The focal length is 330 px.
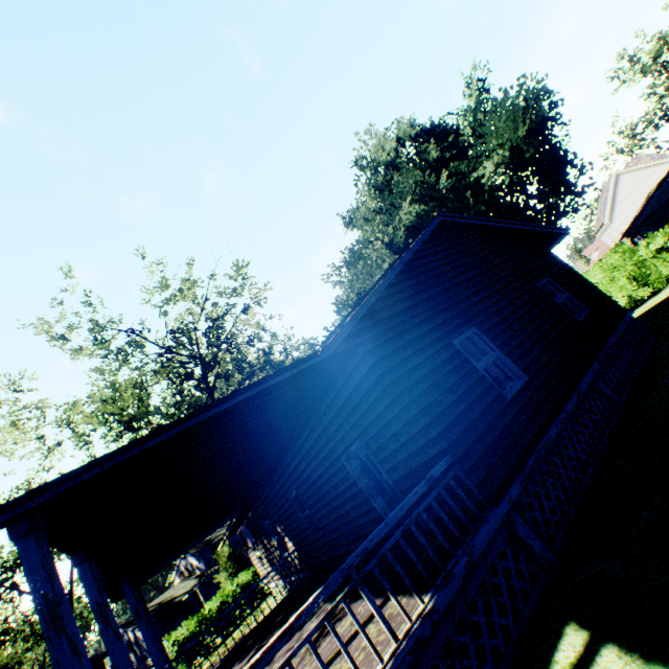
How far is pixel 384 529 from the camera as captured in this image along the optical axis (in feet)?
14.6

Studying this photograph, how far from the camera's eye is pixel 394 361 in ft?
20.7

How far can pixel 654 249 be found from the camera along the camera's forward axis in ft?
45.3

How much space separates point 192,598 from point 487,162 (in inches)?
2510

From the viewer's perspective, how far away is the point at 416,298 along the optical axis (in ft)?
25.5

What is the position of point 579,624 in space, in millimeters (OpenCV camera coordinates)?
(2792, 3304, 3811)

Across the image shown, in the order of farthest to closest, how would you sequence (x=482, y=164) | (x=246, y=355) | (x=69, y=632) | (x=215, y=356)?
(x=482, y=164)
(x=246, y=355)
(x=215, y=356)
(x=69, y=632)

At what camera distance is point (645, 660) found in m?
3.01

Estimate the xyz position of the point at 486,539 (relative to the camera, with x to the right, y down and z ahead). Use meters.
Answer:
(2.12, 2.86, 4.66)

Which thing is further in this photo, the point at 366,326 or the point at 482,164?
the point at 482,164

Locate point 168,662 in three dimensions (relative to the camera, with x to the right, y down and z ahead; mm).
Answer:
(-4791, 9475, 9672)

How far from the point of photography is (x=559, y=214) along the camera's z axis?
103ft

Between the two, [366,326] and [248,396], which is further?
[366,326]

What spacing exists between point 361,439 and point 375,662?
144 inches

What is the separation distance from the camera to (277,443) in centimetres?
846

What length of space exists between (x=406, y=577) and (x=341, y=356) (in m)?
3.40

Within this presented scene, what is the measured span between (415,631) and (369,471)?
39.5 feet

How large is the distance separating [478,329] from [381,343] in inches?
111

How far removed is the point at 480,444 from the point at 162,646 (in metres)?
11.4

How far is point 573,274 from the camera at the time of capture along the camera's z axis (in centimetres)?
1170

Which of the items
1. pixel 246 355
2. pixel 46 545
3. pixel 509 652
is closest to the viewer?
pixel 46 545

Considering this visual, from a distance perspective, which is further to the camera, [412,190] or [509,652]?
[412,190]

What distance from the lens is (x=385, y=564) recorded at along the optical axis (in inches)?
276
